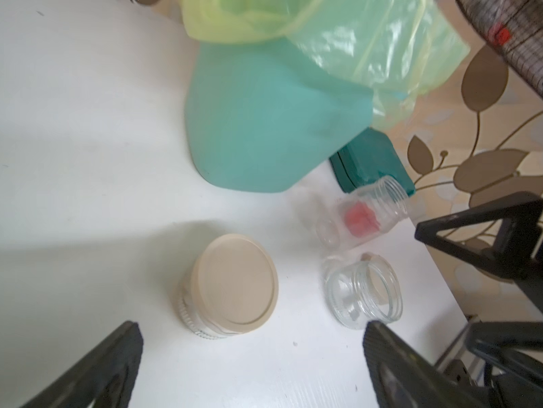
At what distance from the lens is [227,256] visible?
0.658ft

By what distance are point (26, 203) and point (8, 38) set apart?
208 millimetres

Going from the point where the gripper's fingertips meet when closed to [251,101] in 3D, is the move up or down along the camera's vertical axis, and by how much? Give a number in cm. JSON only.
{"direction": "up", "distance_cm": 13.8}

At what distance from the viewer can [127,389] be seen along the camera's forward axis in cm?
8.1

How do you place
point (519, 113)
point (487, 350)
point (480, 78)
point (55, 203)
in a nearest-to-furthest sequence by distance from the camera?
point (487, 350) < point (55, 203) < point (519, 113) < point (480, 78)

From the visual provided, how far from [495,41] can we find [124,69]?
689 mm

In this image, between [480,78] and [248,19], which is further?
[480,78]

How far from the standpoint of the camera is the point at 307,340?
0.966ft

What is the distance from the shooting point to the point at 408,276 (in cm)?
50.4

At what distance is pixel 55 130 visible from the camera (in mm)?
226

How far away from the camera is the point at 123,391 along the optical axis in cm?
7.8

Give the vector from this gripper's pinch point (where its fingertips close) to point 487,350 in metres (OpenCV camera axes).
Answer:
(0.124, 0.024, 0.039)

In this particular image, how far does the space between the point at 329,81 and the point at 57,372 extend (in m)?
0.297

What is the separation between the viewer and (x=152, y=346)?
7.77 inches

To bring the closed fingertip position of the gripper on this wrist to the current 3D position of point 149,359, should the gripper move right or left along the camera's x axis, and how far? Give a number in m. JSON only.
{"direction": "left", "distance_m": 0.100}

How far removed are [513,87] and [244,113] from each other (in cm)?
68.4

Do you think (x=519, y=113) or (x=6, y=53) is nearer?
(x=6, y=53)

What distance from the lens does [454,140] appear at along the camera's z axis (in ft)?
2.093

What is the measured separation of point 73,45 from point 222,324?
38.5 centimetres

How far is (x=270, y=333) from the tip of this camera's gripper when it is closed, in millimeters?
197

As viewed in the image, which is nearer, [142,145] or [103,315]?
[103,315]

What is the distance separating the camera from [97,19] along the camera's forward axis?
12.99 inches

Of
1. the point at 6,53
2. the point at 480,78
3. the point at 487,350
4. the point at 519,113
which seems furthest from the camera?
the point at 480,78

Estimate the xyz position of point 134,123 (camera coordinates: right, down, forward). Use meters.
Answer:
(-0.182, -0.100, 0.287)

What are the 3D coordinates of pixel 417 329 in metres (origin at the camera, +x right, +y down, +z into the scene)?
(0.264, 0.215, 0.438)

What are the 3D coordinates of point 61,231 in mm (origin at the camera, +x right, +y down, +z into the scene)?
(-193, 23, 193)

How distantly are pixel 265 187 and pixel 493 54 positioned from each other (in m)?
0.656
